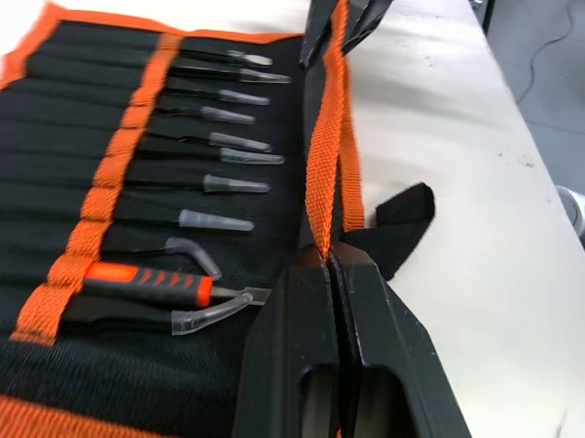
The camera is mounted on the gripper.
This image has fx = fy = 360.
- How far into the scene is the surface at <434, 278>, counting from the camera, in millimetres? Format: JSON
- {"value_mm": 135}
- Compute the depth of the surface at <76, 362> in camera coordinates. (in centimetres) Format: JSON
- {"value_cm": 10}
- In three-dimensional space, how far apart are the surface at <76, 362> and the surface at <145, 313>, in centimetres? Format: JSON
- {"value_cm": 2}
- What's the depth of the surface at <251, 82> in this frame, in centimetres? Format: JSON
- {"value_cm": 18}
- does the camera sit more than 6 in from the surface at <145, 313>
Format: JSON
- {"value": false}
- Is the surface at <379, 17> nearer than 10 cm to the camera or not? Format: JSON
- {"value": false}
